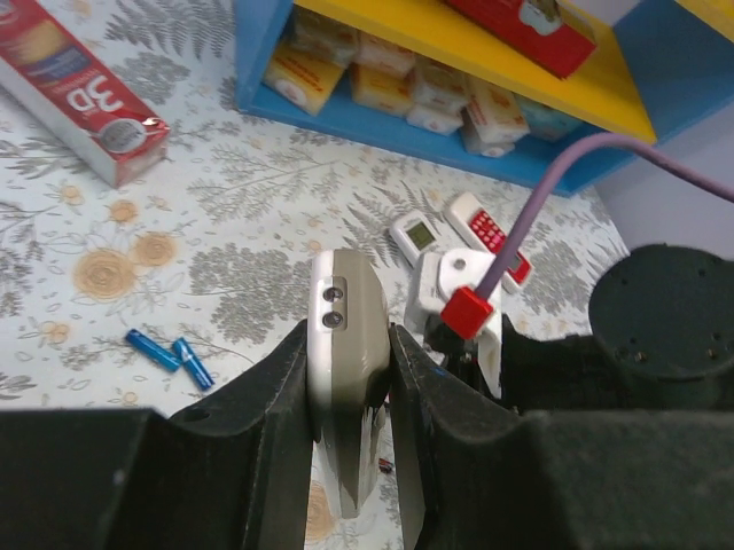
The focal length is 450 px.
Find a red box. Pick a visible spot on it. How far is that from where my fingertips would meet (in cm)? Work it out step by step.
Where the fingertips would meet: at (353, 333), depth ≈ 14.9 cm
Red box: at (49, 71), depth ≈ 32.8 cm
Ahead = object depth - fingertip depth = 32.8 - 14.9 = 17.9 cm
Right of the fingertips ≈ -22.6 cm
Down from the fingertips ≈ -17.1 cm
Distance = √(ahead² + right² + down²) = √(17.9² + (-22.6)² + (-17.1)²) = 33.5 cm
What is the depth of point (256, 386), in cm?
9.0
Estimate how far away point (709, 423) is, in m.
0.033
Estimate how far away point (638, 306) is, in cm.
17.9
